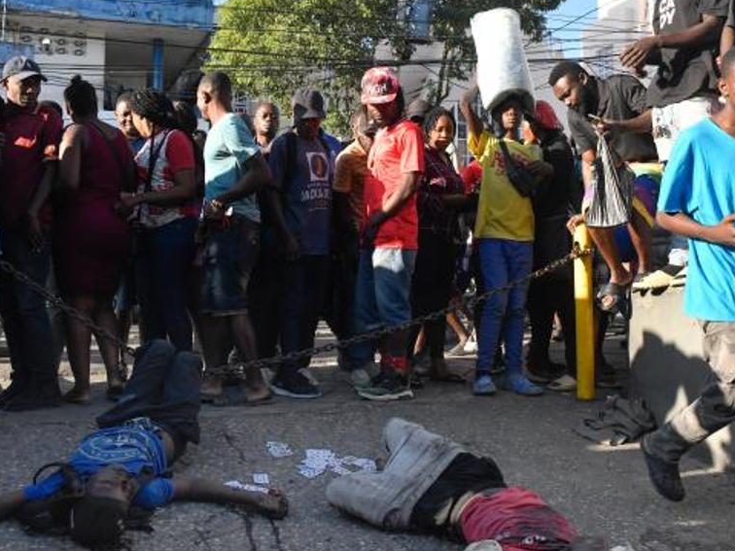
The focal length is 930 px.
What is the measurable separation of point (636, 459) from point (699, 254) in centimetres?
147

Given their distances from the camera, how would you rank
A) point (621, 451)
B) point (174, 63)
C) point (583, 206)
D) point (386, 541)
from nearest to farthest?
point (386, 541), point (621, 451), point (583, 206), point (174, 63)

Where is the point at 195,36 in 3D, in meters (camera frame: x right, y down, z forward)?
(-5.19, -7.23, 27.99)

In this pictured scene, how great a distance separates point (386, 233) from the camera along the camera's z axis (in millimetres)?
5921

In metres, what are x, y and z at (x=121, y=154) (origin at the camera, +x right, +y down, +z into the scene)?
(-1.54, -0.76, 5.78)

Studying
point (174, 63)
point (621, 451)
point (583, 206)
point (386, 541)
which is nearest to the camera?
point (386, 541)

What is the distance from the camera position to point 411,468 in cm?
400

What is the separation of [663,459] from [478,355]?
224cm

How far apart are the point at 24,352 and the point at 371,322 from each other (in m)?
2.18

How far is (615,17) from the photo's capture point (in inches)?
1470

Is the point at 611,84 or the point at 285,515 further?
the point at 611,84

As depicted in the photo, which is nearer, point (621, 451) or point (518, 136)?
point (621, 451)

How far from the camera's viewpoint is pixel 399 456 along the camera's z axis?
161 inches

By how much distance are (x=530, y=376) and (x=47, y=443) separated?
360 cm

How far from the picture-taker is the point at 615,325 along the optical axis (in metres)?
9.89

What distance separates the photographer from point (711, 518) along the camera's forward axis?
428 centimetres

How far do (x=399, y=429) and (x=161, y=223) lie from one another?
92.9 inches

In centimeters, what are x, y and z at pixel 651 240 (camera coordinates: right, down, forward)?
(194, -24, 650)

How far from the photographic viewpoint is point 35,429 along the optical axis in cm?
497

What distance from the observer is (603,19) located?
3775 centimetres

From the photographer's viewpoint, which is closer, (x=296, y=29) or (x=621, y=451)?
(x=621, y=451)

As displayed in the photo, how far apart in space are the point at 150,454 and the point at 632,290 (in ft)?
10.6

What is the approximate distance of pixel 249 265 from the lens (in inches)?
232
